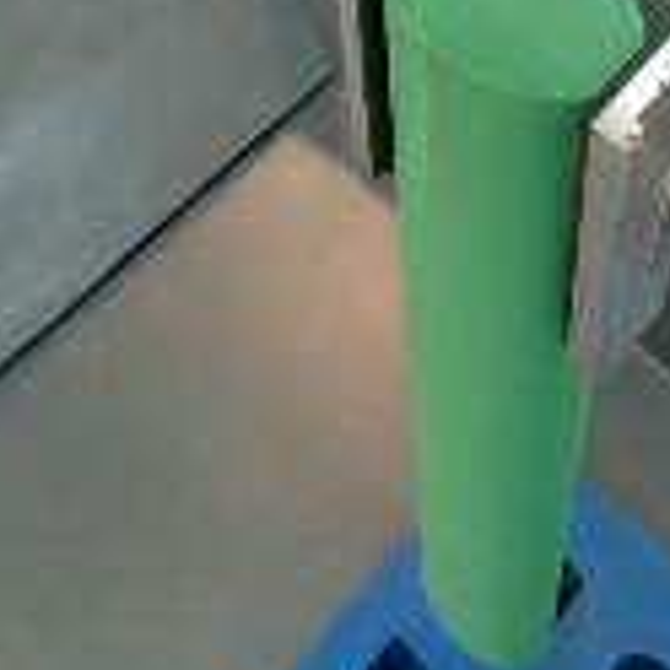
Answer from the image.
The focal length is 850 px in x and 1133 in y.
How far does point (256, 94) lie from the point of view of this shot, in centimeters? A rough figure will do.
59 centimeters.
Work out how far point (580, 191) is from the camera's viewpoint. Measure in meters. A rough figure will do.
0.12 meters.
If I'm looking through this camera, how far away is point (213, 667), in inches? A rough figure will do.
16 inches.
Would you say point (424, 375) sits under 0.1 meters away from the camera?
No.
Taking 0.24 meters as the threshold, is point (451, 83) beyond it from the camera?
No.
